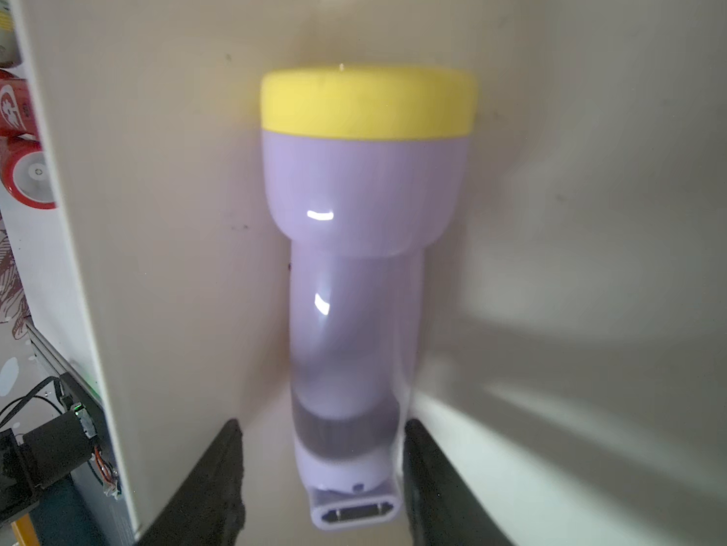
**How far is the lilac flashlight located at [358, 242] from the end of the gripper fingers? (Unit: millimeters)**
roughly 59mm

